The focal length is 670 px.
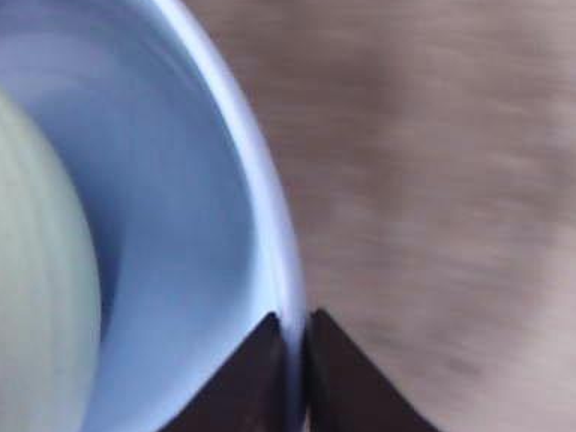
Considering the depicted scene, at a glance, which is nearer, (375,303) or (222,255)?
(222,255)

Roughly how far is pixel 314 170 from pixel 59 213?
107 mm

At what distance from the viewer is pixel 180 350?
143 mm

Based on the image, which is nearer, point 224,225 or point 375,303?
point 224,225

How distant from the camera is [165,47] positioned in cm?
13.5

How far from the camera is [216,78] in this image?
11.6cm

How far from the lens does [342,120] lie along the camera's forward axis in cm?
21.7

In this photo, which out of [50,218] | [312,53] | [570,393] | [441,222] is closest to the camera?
[50,218]

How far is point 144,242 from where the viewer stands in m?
0.149

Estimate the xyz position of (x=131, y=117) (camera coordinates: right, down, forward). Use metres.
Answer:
(-0.035, -0.022, 0.149)

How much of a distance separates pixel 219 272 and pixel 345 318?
3.31 inches

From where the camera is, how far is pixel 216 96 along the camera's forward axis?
0.388 feet

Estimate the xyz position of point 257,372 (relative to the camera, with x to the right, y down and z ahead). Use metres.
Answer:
(-0.004, 0.022, 0.099)

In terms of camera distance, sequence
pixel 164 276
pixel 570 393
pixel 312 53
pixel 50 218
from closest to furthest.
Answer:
1. pixel 50 218
2. pixel 164 276
3. pixel 570 393
4. pixel 312 53

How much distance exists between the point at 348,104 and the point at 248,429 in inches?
5.81

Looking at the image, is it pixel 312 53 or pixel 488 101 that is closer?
pixel 488 101

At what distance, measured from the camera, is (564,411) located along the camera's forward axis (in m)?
0.180

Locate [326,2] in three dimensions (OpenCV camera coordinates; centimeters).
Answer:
(1.3, -7.1, 22.1)

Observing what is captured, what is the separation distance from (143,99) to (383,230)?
0.092 meters

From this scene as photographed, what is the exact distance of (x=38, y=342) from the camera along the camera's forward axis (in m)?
0.116

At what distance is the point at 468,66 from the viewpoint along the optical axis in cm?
19.8

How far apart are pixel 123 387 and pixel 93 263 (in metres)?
0.029

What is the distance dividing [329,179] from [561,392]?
0.296ft
